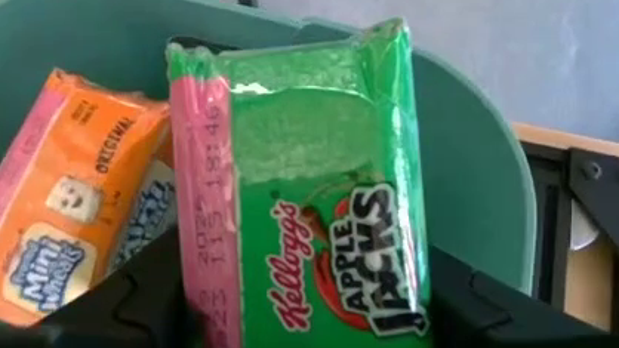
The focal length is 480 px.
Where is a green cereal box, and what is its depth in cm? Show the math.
Position in the image: (317, 225)
Edges: (183, 237), (424, 217)
Size in pixels = sqrt((424 - 183)**2 + (237 - 217)**2) = 242 px
Real size ~ 3.5 cm
Distance from the camera = focal length * real size / size in pixels = 480 * 3.5 / 242 = 6.9 cm
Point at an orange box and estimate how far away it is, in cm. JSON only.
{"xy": [51, 218], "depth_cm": 12.8}
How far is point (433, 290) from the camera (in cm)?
6.9
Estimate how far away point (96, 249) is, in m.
0.129
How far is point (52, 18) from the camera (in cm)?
16.1
